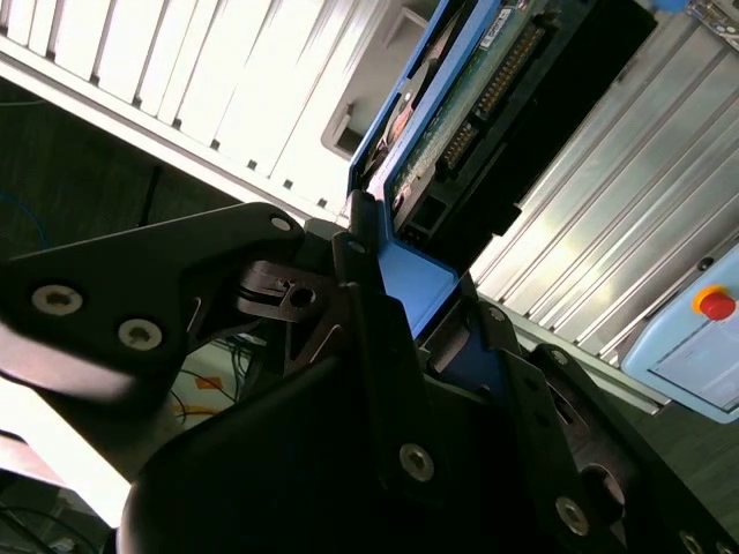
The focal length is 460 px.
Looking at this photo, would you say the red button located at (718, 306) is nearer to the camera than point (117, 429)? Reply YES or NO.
NO.

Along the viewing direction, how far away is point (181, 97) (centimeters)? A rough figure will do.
43 centimeters, roughly.

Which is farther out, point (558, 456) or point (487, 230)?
Point (487, 230) is more distant.

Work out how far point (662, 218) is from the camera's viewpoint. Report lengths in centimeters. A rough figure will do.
Estimated at 48 centimeters.

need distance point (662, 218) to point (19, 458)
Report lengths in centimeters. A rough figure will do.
Somewhere around 55 centimeters.

